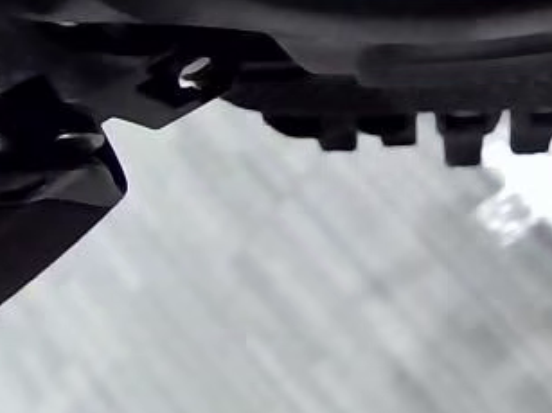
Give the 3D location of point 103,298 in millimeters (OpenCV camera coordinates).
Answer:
(-285, 156, 989)

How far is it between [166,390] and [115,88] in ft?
3.163

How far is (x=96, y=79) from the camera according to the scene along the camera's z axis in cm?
8.3

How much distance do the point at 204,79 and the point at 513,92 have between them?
45mm

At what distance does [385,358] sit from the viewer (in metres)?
0.756

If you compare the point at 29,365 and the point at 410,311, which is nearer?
the point at 410,311

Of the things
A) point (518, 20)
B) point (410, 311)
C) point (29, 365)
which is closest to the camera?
point (518, 20)

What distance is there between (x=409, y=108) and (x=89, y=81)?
4.6 centimetres

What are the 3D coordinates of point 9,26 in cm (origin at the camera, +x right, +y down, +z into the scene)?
(-3.4, -2.4, 7.7)

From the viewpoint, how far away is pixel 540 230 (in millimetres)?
607

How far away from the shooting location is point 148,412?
3.323 ft

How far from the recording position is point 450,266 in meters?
0.675

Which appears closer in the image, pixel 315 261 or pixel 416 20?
pixel 416 20

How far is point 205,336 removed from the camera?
2.969ft

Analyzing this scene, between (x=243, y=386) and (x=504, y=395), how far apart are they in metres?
0.408

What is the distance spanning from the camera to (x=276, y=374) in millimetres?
856

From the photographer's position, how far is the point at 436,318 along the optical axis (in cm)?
70.2

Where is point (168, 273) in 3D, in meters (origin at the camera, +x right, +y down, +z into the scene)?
(-0.166, 0.107, 0.909)

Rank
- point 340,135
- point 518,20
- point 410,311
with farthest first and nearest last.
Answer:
point 410,311, point 340,135, point 518,20

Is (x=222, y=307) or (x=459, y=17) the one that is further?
(x=222, y=307)

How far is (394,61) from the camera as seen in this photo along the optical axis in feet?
0.214

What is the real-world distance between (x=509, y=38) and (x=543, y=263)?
0.638 meters

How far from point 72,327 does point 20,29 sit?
1.044 metres
